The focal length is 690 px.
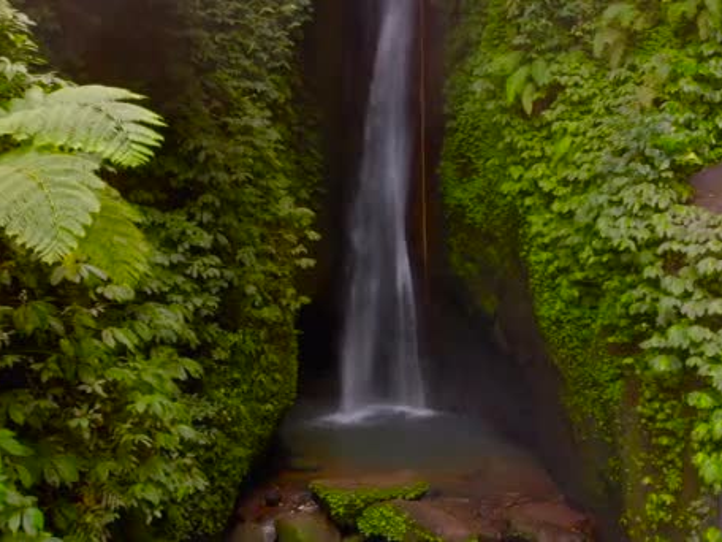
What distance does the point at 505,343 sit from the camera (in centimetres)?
849

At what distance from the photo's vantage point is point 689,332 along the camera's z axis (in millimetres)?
5148

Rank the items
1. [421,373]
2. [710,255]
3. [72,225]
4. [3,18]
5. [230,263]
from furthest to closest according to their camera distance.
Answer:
[421,373] → [230,263] → [710,255] → [3,18] → [72,225]

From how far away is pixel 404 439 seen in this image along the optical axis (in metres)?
8.84

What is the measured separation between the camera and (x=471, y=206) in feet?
28.7

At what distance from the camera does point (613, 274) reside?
606 cm

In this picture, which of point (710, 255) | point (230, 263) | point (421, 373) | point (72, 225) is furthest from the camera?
point (421, 373)

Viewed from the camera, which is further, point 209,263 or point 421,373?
point 421,373

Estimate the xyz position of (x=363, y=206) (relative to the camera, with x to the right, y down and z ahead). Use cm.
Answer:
(4, -101, 1092)

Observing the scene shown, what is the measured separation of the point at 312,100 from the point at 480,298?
13.0 feet

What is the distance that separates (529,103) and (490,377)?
144 inches

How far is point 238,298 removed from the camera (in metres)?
6.46

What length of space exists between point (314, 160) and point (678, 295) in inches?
238

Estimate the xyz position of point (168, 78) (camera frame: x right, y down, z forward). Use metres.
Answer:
(-1.74, -1.75, 6.33)

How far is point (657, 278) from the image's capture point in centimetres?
561

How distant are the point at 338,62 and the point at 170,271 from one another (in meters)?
6.32

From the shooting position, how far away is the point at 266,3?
333 inches

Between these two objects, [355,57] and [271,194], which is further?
[355,57]

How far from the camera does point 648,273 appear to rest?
5570 mm

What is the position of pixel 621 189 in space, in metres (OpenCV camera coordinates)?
(2.31, -0.72, 6.07)

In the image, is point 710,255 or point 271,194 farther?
point 271,194

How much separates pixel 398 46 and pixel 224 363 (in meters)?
6.78

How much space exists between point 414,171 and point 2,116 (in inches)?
319
